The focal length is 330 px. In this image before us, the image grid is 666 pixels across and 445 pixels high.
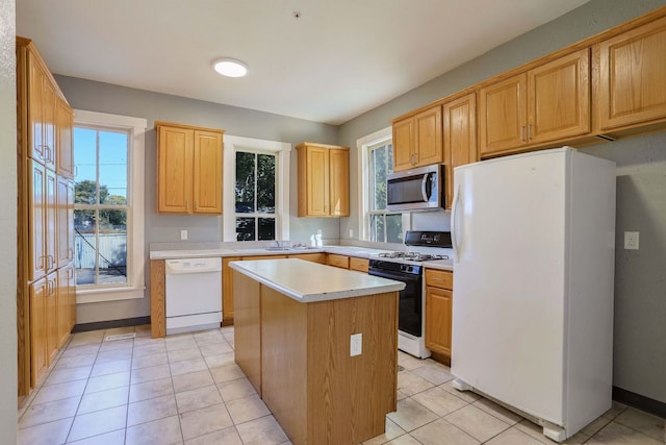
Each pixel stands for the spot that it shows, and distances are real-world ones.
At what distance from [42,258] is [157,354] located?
4.10ft

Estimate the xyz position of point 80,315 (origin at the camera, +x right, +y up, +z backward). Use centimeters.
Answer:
(-280, -103, -363)

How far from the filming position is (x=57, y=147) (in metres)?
2.86

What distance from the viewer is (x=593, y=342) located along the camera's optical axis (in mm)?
2018

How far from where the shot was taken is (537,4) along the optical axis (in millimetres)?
2398

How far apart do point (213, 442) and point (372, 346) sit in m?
1.03

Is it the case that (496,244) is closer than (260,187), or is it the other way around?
(496,244)

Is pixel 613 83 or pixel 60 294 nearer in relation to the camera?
pixel 613 83

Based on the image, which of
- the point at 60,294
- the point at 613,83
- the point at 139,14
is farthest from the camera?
the point at 60,294

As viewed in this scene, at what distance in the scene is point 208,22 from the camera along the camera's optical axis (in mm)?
2611

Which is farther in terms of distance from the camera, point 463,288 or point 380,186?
point 380,186

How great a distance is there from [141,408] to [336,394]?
1.40m

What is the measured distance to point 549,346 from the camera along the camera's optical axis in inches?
73.6

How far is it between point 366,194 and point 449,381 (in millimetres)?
2800

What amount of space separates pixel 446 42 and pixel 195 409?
3.49m

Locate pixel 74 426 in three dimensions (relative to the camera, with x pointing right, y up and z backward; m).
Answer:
(-1.55, -1.22, -1.96)

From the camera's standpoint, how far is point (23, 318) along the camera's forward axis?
2174 mm

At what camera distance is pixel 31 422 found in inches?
78.5

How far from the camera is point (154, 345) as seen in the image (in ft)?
10.7

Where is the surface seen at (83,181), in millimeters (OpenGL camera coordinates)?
(-2854, 465, -3746)

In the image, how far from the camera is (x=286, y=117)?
486 cm

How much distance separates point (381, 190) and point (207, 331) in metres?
2.84

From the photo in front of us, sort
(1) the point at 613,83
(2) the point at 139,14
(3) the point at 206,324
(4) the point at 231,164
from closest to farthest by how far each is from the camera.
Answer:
(1) the point at 613,83
(2) the point at 139,14
(3) the point at 206,324
(4) the point at 231,164
